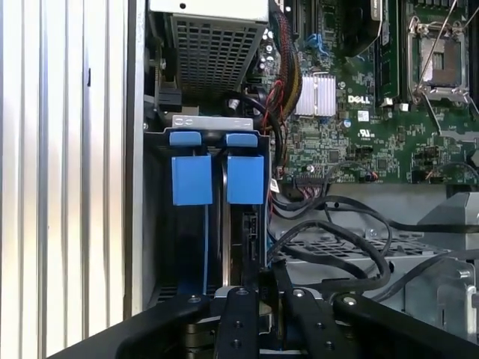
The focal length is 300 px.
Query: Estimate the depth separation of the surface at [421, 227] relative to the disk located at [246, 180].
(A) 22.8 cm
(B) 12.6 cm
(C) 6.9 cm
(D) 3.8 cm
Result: B
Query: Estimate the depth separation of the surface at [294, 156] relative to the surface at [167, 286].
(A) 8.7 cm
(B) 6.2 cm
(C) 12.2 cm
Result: A
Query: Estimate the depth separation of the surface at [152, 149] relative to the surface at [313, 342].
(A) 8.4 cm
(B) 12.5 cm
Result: A
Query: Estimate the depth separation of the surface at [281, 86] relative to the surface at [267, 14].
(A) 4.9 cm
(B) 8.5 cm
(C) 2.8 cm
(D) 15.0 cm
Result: B
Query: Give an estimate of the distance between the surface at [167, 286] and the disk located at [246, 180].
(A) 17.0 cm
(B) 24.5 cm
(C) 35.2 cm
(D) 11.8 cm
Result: D
